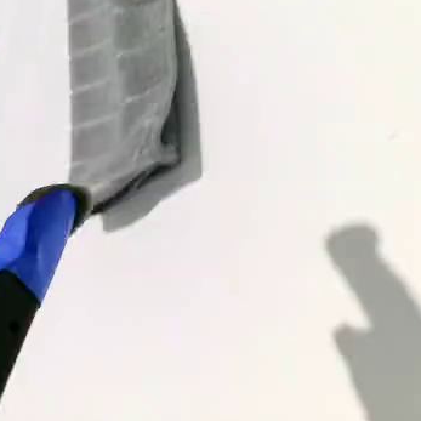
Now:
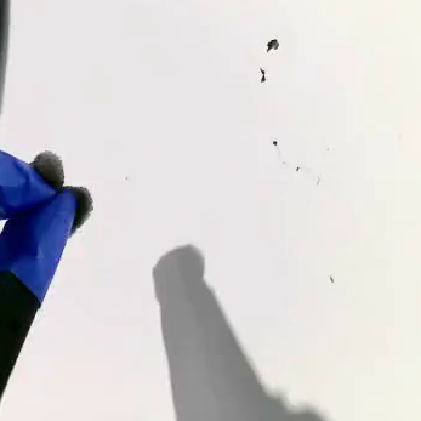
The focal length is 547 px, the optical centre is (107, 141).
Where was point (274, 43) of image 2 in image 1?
out of view
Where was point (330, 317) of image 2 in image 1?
out of view
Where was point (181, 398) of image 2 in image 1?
out of view
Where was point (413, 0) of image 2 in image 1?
out of view
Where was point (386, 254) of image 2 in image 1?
out of view
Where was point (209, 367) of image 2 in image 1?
out of view
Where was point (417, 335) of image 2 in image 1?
out of view
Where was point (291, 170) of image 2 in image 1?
out of view
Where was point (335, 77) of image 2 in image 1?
out of view
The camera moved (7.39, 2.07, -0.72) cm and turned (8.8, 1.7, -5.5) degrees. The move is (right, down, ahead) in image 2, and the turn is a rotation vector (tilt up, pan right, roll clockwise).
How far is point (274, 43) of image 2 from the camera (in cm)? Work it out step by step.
Match in image 1: out of view, so can't triangulate
Depth: about 14.8 cm
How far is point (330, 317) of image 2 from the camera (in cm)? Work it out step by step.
Match in image 1: out of view, so can't triangulate
Depth: about 11.3 cm
